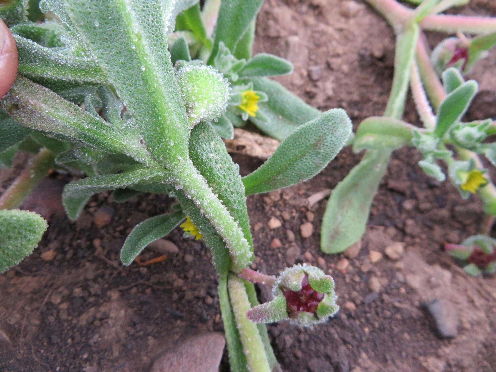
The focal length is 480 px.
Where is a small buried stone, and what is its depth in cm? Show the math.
Location: (442, 317)
Edge pixels: (432, 299), (453, 337)
Span in pixels = sqrt((453 - 432)^2 + (337 - 299)^2) = 43 px
Real span: about 1.1 cm
Depth = focal length * real span / span in pixels = 480 * 1.1 / 43 = 12.3 cm
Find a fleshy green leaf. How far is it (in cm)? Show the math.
Location: (220, 173)
Edge pixels: (196, 125), (252, 251)
Span in pixels = sqrt((252 - 196)^2 + (251 - 125)^2) = 138 px
Real span: about 2.8 cm
Depth = focal length * real span / span in pixels = 480 * 2.8 / 138 = 9.7 cm
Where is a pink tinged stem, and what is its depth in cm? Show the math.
Location: (429, 75)
Edge pixels: (418, 38), (438, 106)
Span in pixels = sqrt((438 - 418)^2 + (106 - 38)^2) = 71 px
Real span: about 2.3 cm
Depth = focal length * real span / span in pixels = 480 * 2.3 / 71 = 15.5 cm
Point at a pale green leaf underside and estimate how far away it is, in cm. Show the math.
Location: (301, 153)
Edge pixels: (246, 194), (348, 118)
Span in pixels = sqrt((348 - 246)^2 + (194 - 118)^2) = 127 px
Real span: about 2.8 cm
Depth = focal length * real span / span in pixels = 480 * 2.8 / 127 = 10.6 cm
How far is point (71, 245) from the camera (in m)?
0.118
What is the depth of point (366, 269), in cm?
13.1
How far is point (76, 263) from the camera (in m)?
0.116
